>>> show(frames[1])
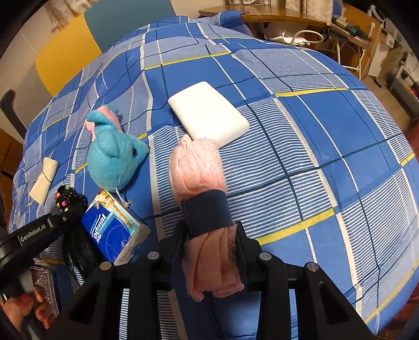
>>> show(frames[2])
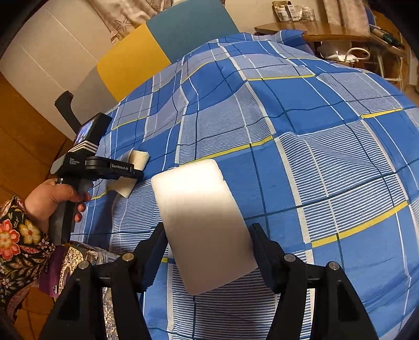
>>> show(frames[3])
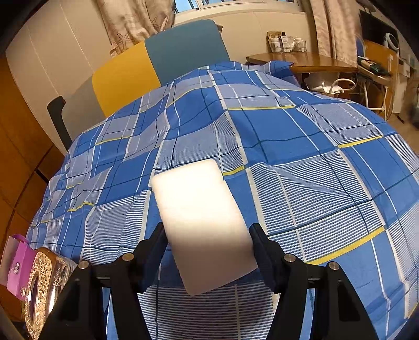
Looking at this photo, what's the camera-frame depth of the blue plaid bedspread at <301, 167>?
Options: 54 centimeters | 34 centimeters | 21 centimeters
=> 21 centimeters
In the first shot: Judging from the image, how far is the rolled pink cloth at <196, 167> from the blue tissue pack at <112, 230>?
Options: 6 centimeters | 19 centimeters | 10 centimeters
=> 10 centimeters
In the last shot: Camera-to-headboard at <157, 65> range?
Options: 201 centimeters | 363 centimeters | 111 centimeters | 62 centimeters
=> 62 centimeters
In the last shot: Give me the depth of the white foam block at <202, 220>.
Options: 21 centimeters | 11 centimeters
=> 11 centimeters
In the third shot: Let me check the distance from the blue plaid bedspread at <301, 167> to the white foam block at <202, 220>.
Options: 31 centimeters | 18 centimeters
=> 18 centimeters
